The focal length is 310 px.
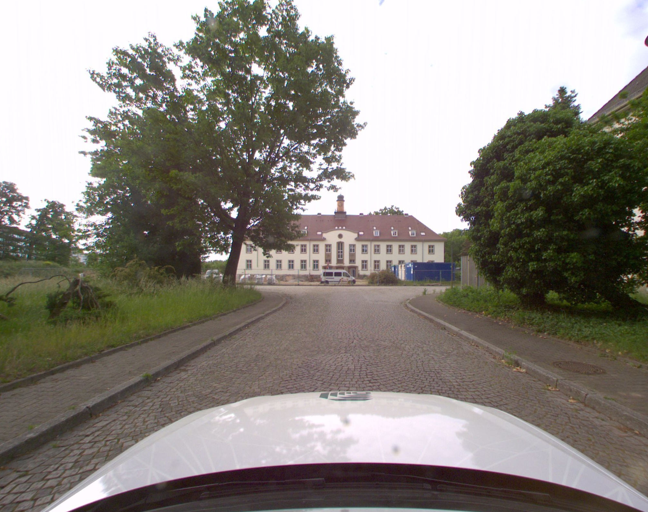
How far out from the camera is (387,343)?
664 centimetres

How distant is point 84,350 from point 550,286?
10814 mm

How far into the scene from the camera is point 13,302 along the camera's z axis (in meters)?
10.6

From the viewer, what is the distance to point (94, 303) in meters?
9.22

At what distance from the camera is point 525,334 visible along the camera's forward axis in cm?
736

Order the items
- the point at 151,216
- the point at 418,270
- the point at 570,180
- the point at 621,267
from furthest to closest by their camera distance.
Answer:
1. the point at 418,270
2. the point at 151,216
3. the point at 621,267
4. the point at 570,180

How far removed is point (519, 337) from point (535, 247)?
2406mm

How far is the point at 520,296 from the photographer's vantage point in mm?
10833

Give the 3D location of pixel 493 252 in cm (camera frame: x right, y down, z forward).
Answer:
(564, -9, 1006)

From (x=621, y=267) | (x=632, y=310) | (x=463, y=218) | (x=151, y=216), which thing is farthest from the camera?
(x=151, y=216)

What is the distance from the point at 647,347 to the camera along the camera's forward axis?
4986 mm

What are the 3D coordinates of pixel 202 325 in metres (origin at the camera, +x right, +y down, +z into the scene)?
(-3.41, 1.97, 8.99)

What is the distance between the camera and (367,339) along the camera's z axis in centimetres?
716

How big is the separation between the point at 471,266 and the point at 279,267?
59732 mm

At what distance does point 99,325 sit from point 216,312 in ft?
14.1

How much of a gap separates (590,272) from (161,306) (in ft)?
39.1

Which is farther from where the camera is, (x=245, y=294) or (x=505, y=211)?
(x=245, y=294)

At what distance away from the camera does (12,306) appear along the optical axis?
33.6 feet

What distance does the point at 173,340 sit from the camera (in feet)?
22.9

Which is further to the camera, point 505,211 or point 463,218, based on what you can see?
point 463,218

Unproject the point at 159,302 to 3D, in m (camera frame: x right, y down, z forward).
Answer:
(-5.13, 1.46, 10.07)

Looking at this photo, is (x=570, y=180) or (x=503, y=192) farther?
(x=503, y=192)

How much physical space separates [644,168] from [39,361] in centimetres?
1190
